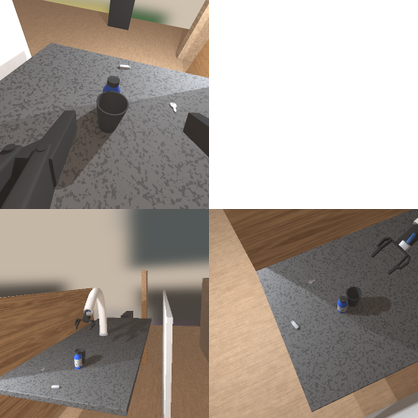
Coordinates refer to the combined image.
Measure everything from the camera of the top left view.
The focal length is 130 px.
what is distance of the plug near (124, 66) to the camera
Around 52.5 cm.
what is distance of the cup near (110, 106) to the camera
Around 32.3 cm.
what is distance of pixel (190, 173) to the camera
Around 27.9 cm.
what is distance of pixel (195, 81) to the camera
Around 52.6 cm.
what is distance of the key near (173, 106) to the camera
Around 40.9 cm.
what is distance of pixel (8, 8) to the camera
Around 52.6 cm.
